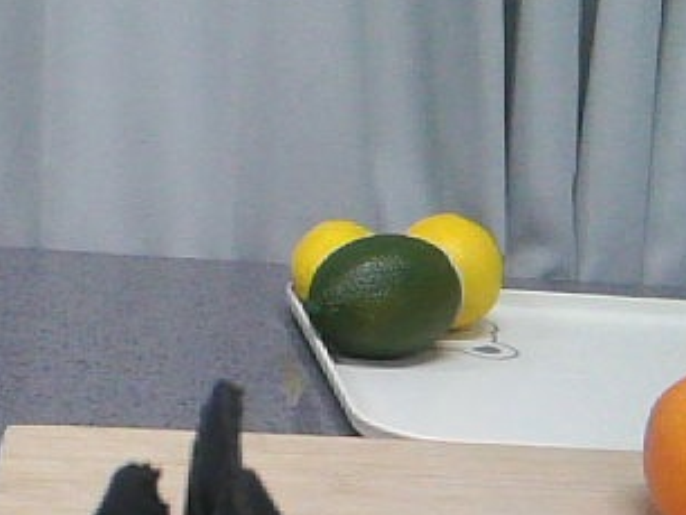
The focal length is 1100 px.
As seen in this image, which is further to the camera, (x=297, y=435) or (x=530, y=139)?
(x=530, y=139)

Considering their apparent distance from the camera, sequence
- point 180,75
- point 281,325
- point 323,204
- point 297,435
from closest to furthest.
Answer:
point 297,435 < point 281,325 < point 180,75 < point 323,204

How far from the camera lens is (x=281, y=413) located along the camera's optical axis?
49.8cm

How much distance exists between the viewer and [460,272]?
2.052ft

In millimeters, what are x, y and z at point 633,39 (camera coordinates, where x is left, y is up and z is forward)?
(-200, 152, 814)

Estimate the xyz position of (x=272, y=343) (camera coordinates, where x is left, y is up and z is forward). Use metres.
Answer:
(0.038, -0.047, 0.600)

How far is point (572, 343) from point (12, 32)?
1.333 feet

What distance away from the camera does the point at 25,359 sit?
52.8 cm

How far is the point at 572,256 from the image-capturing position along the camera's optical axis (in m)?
0.85

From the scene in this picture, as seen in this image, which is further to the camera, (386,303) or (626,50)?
(626,50)

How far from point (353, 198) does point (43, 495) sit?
0.48m

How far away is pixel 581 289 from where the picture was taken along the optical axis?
833mm

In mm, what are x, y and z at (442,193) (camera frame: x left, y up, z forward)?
(-71, 46, 812)

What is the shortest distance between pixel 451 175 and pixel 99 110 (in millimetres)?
254

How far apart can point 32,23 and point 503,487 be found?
46.9 centimetres

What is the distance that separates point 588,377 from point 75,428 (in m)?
0.30

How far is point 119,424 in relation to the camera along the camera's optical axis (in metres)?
0.46

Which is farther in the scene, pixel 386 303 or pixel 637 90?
pixel 637 90

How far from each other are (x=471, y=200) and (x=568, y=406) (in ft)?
0.92

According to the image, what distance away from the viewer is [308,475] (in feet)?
1.29

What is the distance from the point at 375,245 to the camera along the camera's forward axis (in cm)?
58.0

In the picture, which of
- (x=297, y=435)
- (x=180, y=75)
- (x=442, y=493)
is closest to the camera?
(x=442, y=493)

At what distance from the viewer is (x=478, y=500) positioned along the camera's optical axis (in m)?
0.40
